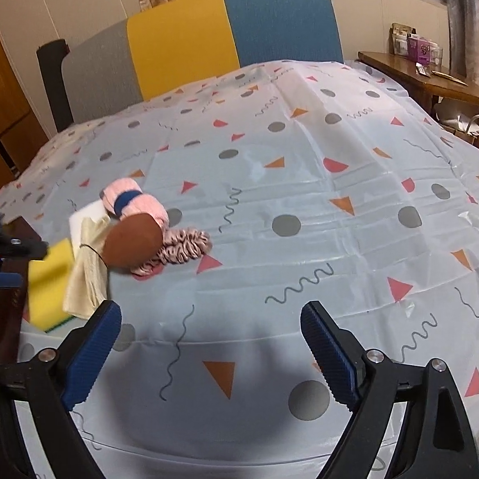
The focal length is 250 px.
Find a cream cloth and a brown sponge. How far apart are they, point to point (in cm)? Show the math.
Cream cloth: at (85, 293), depth ~ 21.3 cm
Brown sponge: at (133, 241), depth ~ 22.6 cm
Offset across the image ~ 6.8 cm
Depth offset = 22.6 - 21.3 = 1.3 cm
Distance = sqrt(offset across the image**2 + depth offset**2) = sqrt(6.8**2 + 1.3**2) = 6.9 cm
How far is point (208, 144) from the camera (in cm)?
41.5
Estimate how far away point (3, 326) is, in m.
0.206
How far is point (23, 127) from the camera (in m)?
1.100
